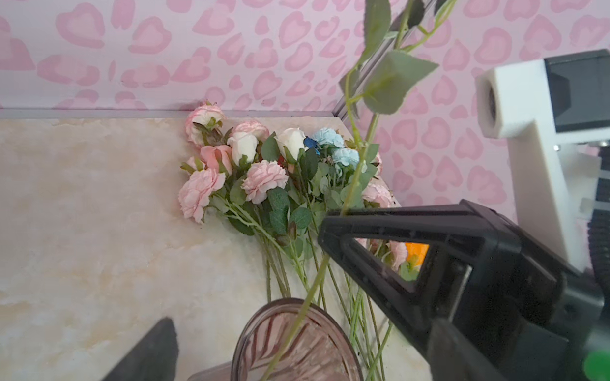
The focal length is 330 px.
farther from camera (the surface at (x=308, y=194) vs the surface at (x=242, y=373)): surface at (x=308, y=194)
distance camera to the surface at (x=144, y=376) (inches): 3.2
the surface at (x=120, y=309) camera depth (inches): 15.0
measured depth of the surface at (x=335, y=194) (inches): 23.9
